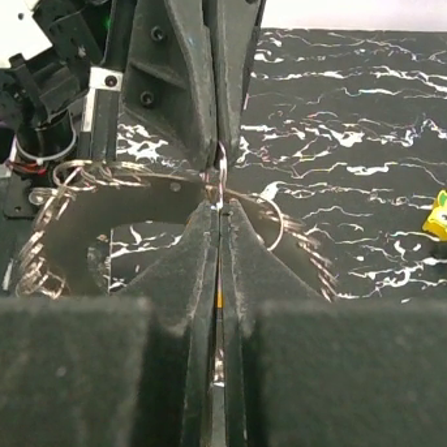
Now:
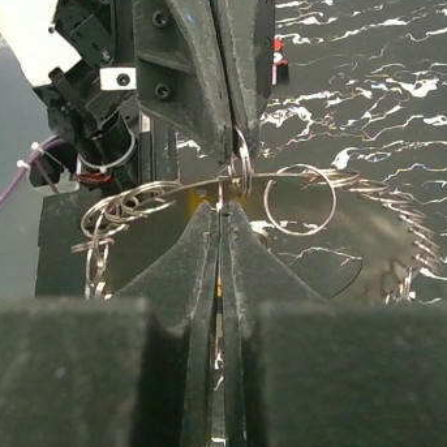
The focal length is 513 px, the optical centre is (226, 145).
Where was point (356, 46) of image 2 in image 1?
[297, 89]
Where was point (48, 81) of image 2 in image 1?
[7, 65]
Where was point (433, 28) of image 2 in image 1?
[365, 86]
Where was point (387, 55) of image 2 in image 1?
[323, 103]
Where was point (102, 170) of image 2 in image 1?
[38, 161]
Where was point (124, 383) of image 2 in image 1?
on the gripper
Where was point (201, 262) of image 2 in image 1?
on the gripper
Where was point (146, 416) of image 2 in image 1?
on the gripper
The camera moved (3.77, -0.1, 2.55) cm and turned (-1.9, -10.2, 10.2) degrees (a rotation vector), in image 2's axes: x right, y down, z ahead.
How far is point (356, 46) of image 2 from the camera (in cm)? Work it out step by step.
Match in image 1: (297, 89)
Lens distortion: small
Corrected for the turn = (297, 89) rotated by (1.9, 10.2, -10.2) degrees = (380, 49)
Parallax in x = 380 - 356 = 24 px
Pixels from centre = 380 - 226 = 154 px
Depth = (focal length · move right - pixels from centre · move ahead) / parallax = (513 · 3.77 - 154 · 2.55) / 24 = (1934.01 - 392.7) / 24 = 1541.31 / 24 = 64.2 cm
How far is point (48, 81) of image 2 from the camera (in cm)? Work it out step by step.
Match in image 1: (7, 65)
Lens distortion: small
Corrected for the turn = (7, 65) rotated by (1.9, 10.2, -10.2) degrees = (96, 83)
Parallax in x = 96 - 48 = 48 px
Pixels from centre = 96 - 226 = -130 px
Depth = (focal length · move right - pixels from centre · move ahead) / parallax = (513 · 3.77 - (-130) · 2.55) / 48 = (1934.01 - (-331.5)) / 48 = 2265.51 / 48 = 47.2 cm
